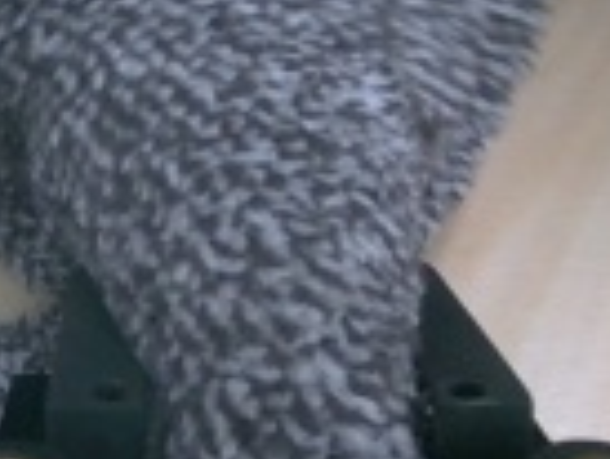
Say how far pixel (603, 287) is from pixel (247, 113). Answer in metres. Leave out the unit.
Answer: 0.10
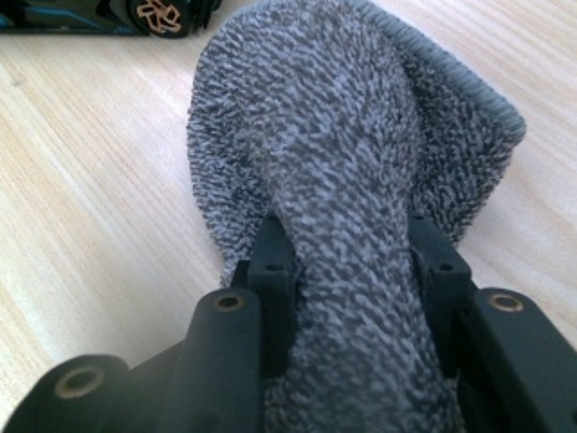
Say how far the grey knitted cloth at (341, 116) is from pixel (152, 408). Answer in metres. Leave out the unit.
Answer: 0.06
